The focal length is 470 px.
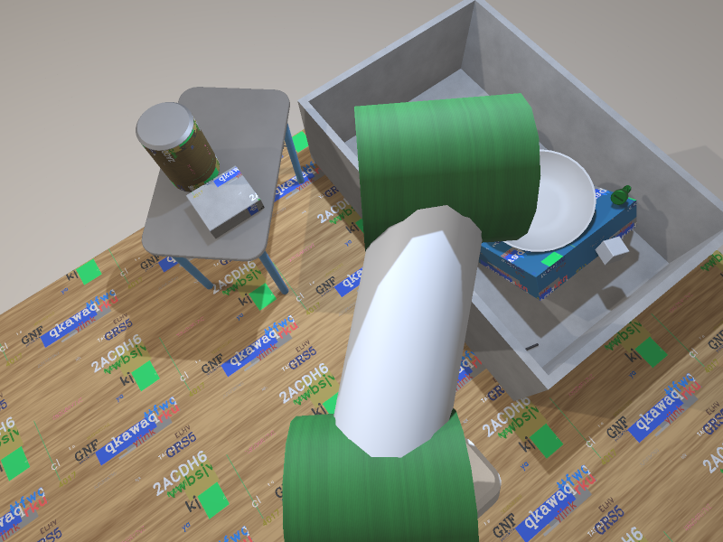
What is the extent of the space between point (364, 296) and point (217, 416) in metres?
0.646

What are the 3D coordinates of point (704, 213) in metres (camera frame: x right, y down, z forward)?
(0.530, -0.089, 0.721)

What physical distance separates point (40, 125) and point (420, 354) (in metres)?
2.236

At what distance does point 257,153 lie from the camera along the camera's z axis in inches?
27.44

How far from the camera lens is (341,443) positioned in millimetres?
217

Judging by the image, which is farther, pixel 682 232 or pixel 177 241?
pixel 682 232

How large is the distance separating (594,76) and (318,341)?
5.626ft

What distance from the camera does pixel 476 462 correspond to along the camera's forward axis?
1.153 feet

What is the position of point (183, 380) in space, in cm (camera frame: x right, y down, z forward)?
(-30.9, 19.0, 80.7)

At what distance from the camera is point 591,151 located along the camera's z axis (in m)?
0.841

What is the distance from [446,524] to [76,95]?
2.289m

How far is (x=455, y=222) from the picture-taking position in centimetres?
22.2

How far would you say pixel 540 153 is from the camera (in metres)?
0.759

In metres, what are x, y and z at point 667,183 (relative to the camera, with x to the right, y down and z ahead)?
(0.489, -0.139, 0.746)

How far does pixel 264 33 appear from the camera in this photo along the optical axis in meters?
2.021

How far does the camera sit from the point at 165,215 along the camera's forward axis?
666mm

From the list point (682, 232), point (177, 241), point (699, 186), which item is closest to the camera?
point (177, 241)

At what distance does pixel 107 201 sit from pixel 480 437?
1.614 meters

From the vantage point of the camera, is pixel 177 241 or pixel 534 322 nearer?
pixel 177 241

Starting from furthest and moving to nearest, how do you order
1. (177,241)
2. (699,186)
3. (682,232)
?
(682,232) → (699,186) → (177,241)

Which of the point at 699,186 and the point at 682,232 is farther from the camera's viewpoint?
the point at 682,232

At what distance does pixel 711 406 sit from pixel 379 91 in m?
0.792

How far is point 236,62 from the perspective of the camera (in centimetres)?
197.0
